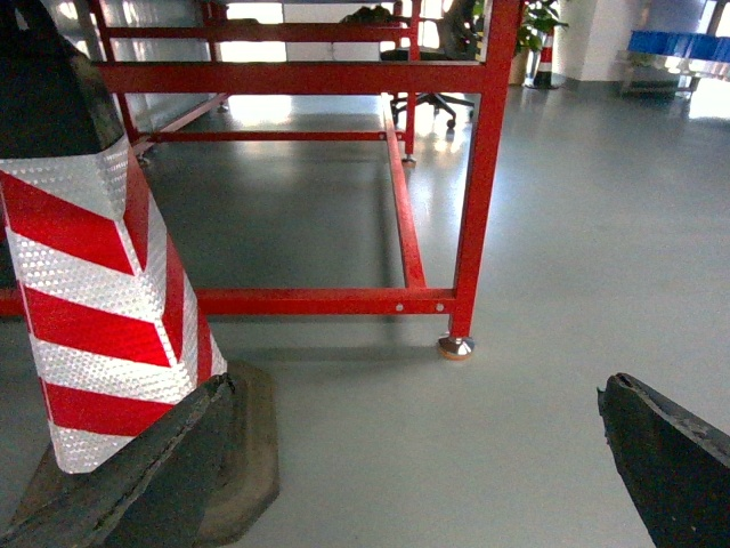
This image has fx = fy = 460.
[INFO] camera depth of pixel (286, 497): 69.7 centimeters
[INFO] depth at pixel (97, 105): 48.8 centimeters
[INFO] pixel (400, 510) depth beyond pixel (107, 291): 15.6 centimeters
[INFO] pixel (81, 509) depth from viewpoint: 6.1 centimeters
[INFO] Euclidean distance pixel (97, 105) to pixel (484, 357): 80.3 centimeters
[INFO] pixel (473, 174) → pixel (107, 291) length: 57.1 centimeters
